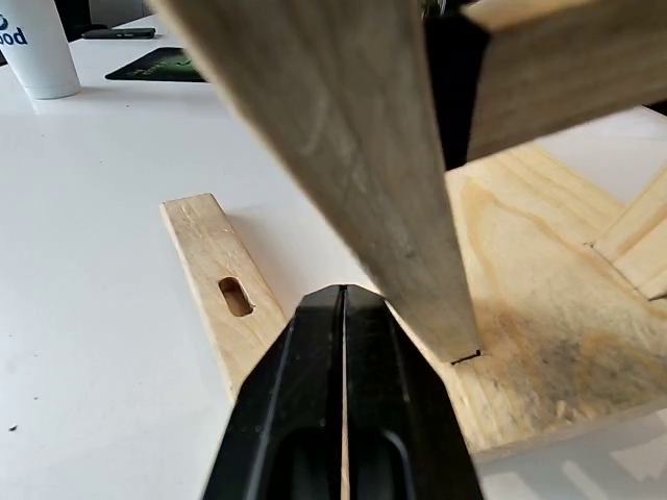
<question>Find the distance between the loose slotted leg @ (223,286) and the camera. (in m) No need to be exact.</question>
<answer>Estimated at 0.16m.</answer>
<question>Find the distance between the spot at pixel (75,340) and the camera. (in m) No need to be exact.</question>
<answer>Estimated at 0.16m.</answer>
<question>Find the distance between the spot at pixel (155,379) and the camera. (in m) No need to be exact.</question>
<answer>Estimated at 0.15m.</answer>
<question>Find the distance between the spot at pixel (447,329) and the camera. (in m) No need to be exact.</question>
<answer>Estimated at 0.10m.</answer>
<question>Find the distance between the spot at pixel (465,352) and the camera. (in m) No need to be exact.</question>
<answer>Estimated at 0.11m.</answer>
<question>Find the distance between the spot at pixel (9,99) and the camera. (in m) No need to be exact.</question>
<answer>Estimated at 0.41m.</answer>
